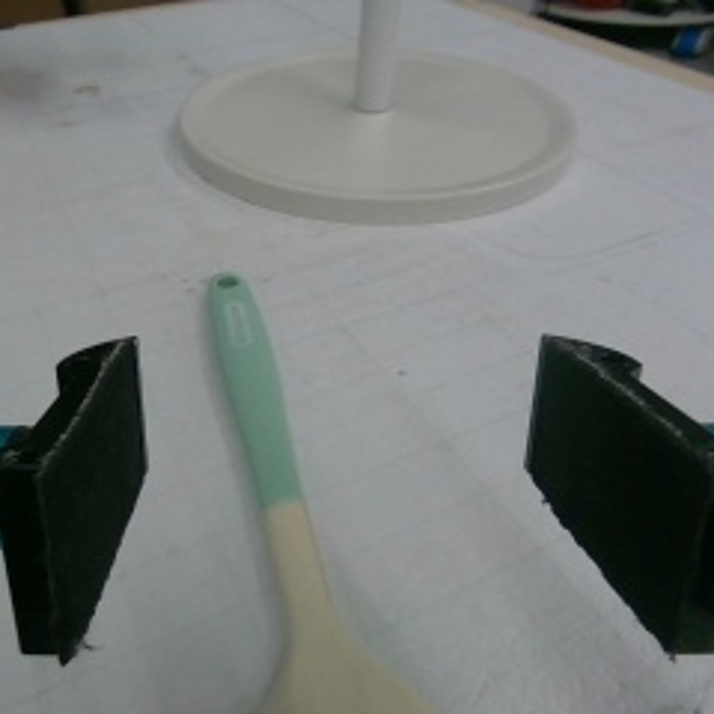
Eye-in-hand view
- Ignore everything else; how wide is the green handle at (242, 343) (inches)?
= 0.6
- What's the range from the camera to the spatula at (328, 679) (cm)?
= 13.6
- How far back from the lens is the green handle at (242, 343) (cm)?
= 22.0
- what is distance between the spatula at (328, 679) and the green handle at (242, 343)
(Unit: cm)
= 11.4
